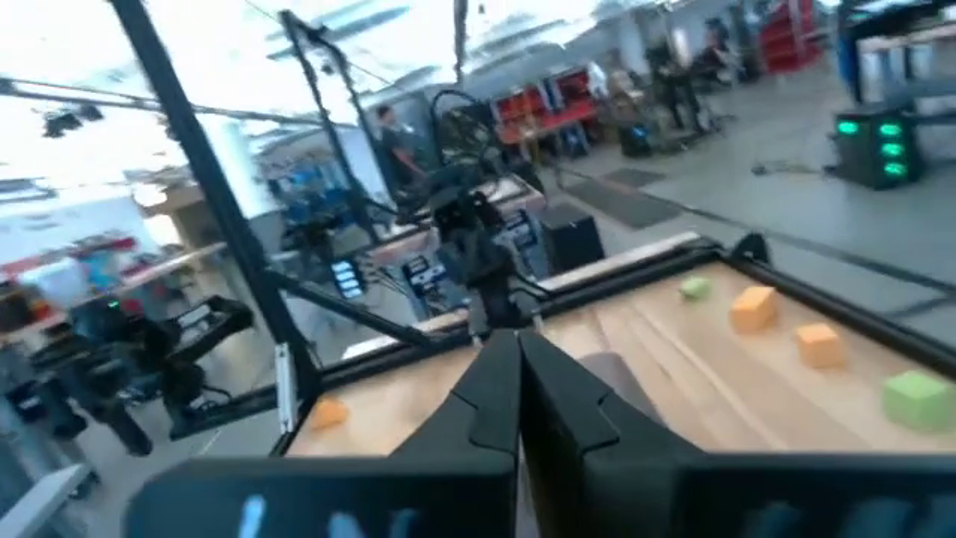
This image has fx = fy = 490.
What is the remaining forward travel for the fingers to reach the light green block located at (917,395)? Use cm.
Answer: Roughly 21.5 cm.
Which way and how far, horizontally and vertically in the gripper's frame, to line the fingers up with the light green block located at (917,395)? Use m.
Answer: Right by 0.327 m, down by 0.163 m.
